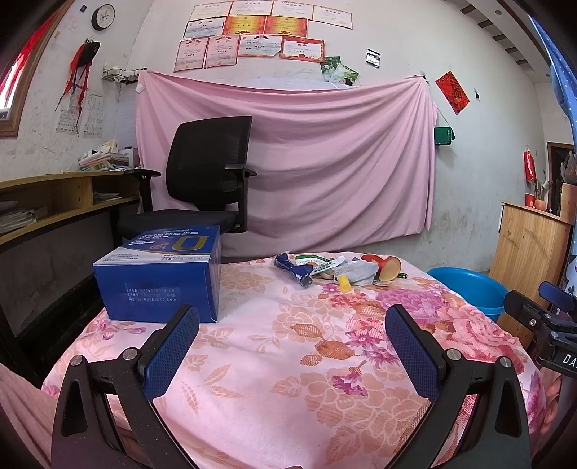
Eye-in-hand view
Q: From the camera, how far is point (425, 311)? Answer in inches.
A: Depth: 9.9 in.
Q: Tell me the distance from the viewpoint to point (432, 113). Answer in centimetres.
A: That's 108.9 cm.
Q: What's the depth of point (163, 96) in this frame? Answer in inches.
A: It's roughly 35.1 in from the lens.
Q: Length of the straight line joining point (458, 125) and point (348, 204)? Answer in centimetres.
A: It's about 124.8 cm.
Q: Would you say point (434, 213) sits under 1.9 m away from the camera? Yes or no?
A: Yes.
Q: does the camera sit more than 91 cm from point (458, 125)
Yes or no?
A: Yes.
